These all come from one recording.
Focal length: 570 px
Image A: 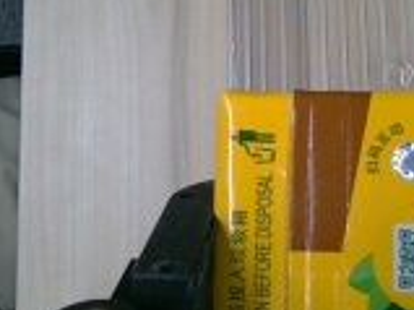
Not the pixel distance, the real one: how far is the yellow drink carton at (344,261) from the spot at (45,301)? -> Around 23.3 cm
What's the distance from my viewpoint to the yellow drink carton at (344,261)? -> Around 7.2 cm
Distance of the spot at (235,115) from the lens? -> Around 8.0 cm
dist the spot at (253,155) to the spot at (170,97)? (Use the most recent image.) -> Around 21.6 cm
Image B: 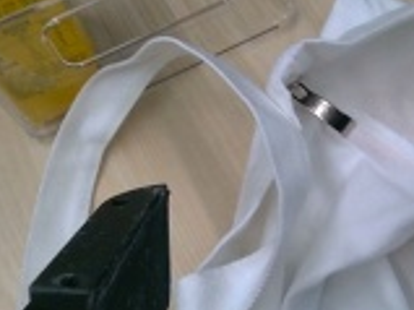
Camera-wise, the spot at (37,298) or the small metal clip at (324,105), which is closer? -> The spot at (37,298)
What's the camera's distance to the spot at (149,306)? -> Around 8.8 cm
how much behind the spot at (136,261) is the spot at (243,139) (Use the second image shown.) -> Around 18.8 cm
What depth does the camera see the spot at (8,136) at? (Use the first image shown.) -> Around 38.5 cm
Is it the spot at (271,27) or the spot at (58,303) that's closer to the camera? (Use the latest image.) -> The spot at (58,303)
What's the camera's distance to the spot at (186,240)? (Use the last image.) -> Around 25.4 cm
